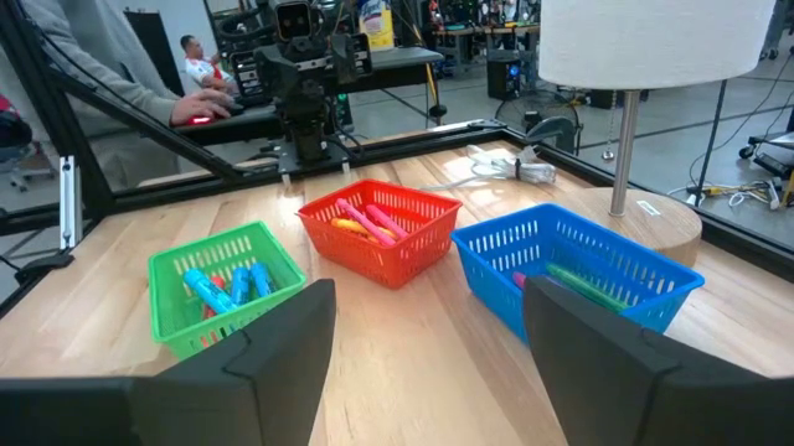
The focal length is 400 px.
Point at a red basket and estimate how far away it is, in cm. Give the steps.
Pixel: (419, 211)
Endpoints: (299, 211), (447, 250)
Span in pixels = sqrt((447 - 299)^2 + (250 - 211)^2) = 153 px
Physical span ≈ 17.0 cm
Distance from the camera = focal length * physical span / span in pixels = 400 * 17.0 / 153 = 44.4 cm
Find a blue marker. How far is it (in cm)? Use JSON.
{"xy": [211, 292], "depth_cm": 36.5}
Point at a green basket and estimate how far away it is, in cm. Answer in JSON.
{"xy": [246, 245], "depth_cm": 42.9}
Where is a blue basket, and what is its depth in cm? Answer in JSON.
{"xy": [539, 236], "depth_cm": 38.7}
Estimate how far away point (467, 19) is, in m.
5.452
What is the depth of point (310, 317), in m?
0.080
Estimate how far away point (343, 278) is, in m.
0.419
